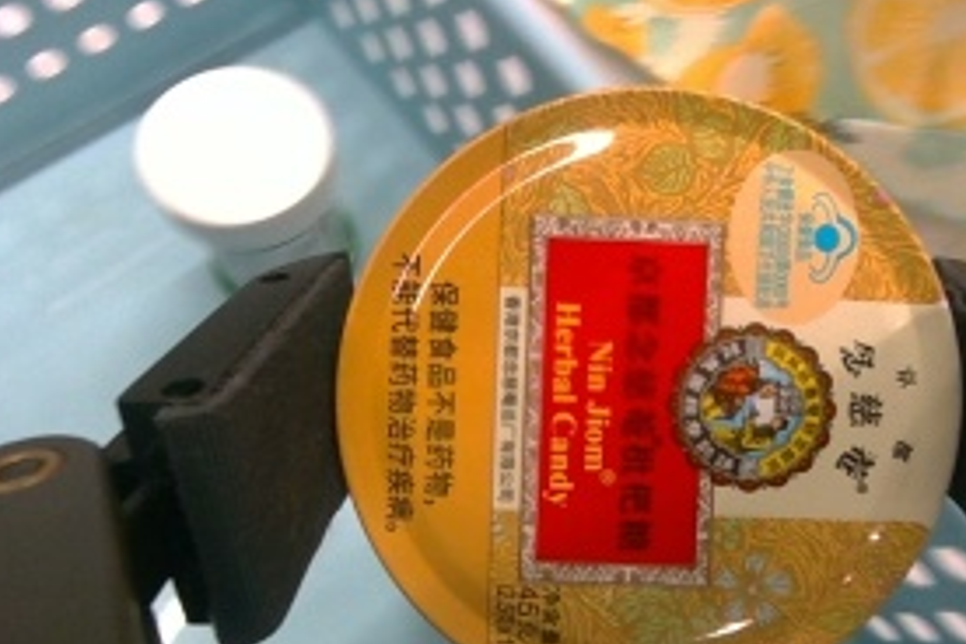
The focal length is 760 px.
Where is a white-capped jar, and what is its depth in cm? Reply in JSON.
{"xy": [236, 145], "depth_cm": 16.6}
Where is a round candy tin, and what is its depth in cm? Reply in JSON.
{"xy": [649, 379], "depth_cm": 7.7}
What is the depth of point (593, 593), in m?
0.078
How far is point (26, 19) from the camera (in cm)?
19.4
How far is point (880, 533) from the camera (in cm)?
7.8
